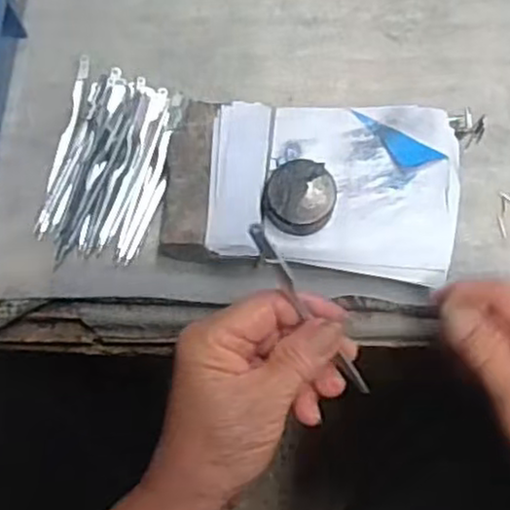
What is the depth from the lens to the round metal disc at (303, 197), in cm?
39.6
